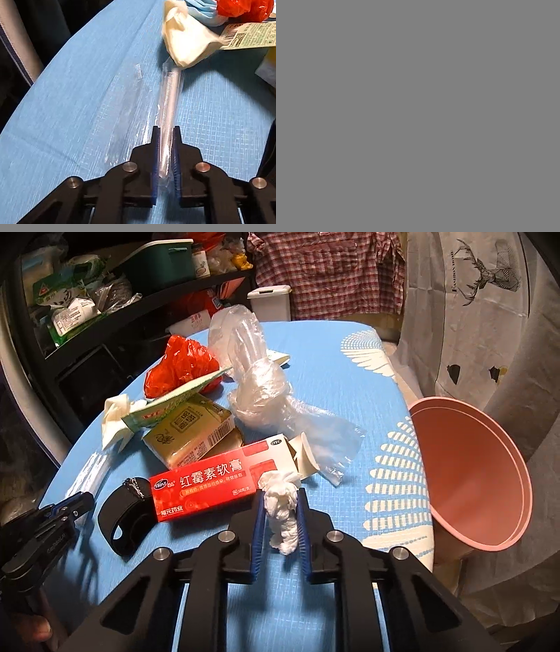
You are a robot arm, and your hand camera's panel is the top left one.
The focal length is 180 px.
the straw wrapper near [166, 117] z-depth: 13.5 centimetres.
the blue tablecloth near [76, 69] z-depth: 18.6 centimetres.
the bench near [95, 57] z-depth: 19.2 centimetres.
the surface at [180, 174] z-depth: 8.0 centimetres.
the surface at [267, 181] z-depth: 6.2 centimetres.
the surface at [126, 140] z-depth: 13.9 centimetres.
